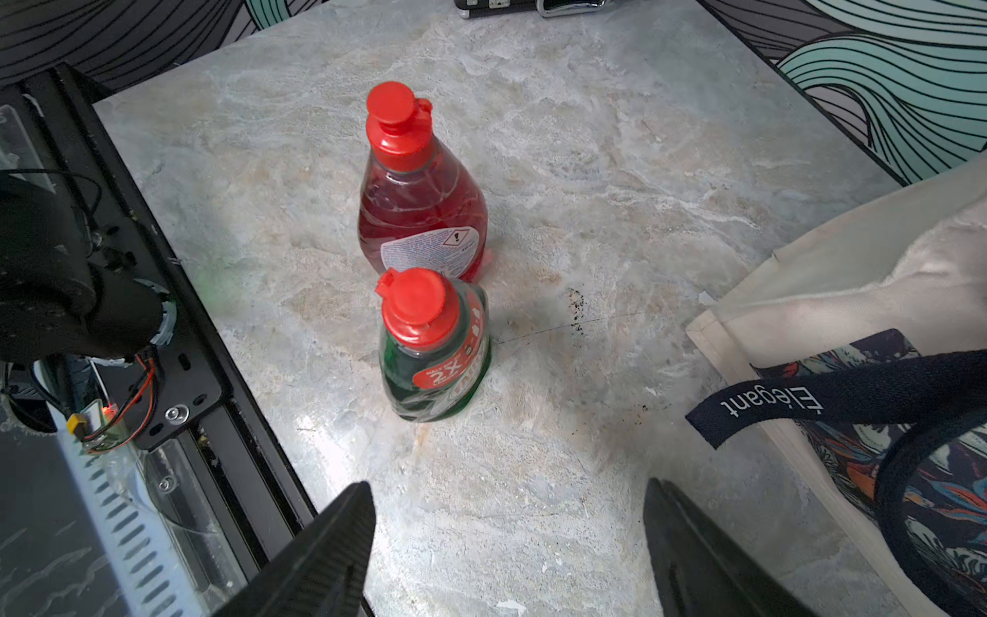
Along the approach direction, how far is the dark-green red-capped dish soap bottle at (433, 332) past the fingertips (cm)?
5.1

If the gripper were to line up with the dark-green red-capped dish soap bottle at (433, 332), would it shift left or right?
left

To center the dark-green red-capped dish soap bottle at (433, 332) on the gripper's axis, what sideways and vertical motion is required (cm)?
2.7 left, 2.0 up

